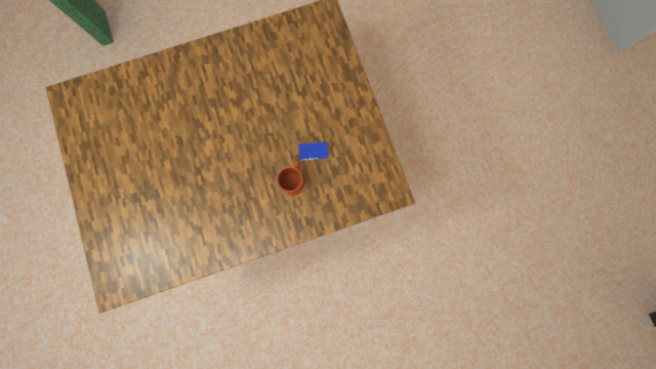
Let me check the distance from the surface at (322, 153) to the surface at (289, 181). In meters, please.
~0.140 m
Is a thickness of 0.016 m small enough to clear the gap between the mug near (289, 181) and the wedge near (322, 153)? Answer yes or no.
Yes
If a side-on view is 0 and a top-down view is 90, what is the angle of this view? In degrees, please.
~81 deg
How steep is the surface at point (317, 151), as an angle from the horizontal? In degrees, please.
~38 deg
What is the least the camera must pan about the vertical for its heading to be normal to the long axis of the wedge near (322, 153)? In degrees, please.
~5 deg
